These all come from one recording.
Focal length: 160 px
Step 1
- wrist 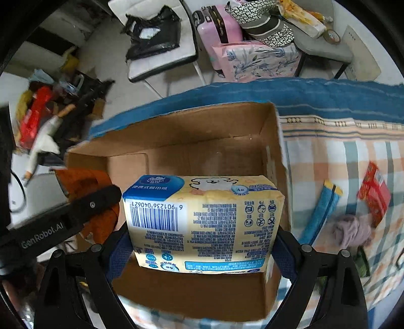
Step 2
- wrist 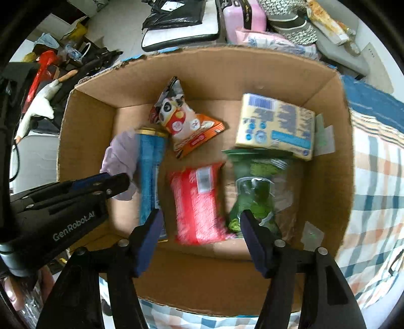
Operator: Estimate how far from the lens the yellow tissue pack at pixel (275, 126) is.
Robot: ~148 millimetres
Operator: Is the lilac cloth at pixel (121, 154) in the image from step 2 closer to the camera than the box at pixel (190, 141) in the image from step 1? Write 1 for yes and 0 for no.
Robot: 1
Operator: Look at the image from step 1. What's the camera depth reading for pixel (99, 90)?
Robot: ~1196 millimetres
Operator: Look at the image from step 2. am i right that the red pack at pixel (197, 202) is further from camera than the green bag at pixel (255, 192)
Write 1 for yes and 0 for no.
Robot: 1
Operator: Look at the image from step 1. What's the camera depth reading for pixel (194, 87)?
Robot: ~1035 millimetres
